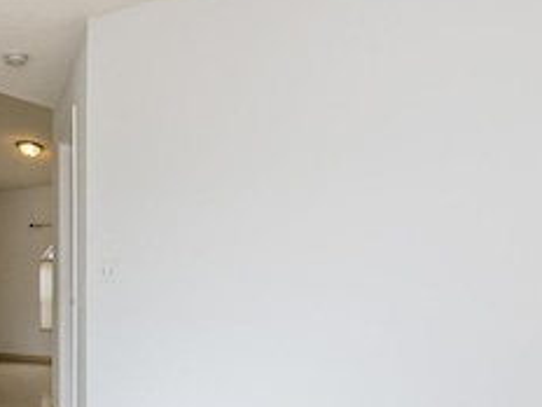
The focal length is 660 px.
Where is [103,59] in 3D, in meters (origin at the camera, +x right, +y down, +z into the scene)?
(-0.86, -0.73, 3.36)

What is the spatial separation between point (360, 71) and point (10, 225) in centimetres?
687

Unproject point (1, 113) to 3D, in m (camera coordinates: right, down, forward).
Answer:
(-2.53, -0.87, 5.94)

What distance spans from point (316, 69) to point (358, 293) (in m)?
0.94

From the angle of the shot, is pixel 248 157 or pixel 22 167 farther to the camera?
pixel 22 167

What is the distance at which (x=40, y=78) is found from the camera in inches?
169

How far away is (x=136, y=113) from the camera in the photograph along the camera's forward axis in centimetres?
327

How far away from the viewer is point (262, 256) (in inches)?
116

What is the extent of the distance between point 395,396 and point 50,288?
489cm

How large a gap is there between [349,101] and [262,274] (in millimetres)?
781

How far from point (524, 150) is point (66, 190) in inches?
116

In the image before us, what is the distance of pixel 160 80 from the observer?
10.6 ft

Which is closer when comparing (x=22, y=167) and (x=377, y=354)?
(x=377, y=354)

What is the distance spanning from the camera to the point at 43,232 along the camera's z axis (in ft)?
27.5

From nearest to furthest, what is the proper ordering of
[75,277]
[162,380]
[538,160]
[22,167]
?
[538,160] → [162,380] → [75,277] → [22,167]

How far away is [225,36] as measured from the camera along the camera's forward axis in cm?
314

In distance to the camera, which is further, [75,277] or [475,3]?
[75,277]

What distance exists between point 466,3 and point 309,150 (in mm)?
737

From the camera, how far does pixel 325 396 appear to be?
277 cm

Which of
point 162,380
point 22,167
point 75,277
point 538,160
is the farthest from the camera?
point 22,167

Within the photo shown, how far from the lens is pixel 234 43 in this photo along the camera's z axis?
123 inches

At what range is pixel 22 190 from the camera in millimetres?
8515

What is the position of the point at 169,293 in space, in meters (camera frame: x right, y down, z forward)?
(-0.49, 0.43, 3.10)
